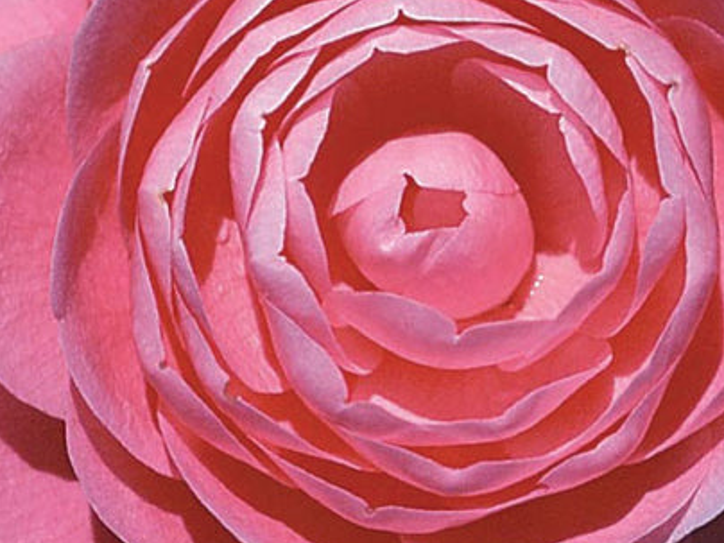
How far is the pink camellia flower from where the picture was taken?
About 19.9 centimetres.
The flower petal at (2, 219) is how far from the camera?
About 19.5 centimetres.
Judging by the image, how wide do you think the inner petal spiral is?
About 1.7 centimetres.
How far does the inner petal spiral lie from the point of view of this shot?
About 20.6 centimetres.
